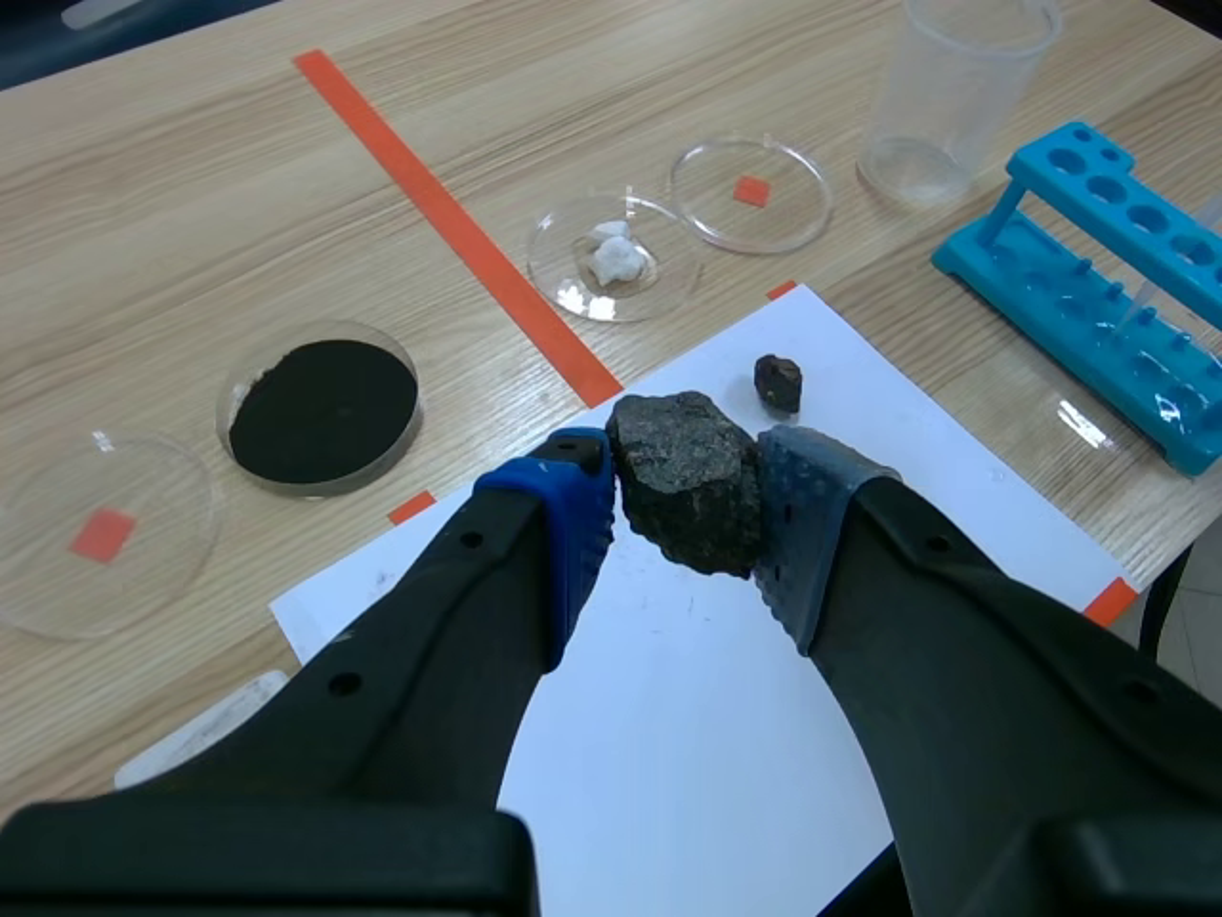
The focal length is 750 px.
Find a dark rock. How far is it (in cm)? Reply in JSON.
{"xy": [684, 463], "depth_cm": 14.6}
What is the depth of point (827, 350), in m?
0.373
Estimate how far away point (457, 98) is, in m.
0.458
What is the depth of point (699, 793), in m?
0.268
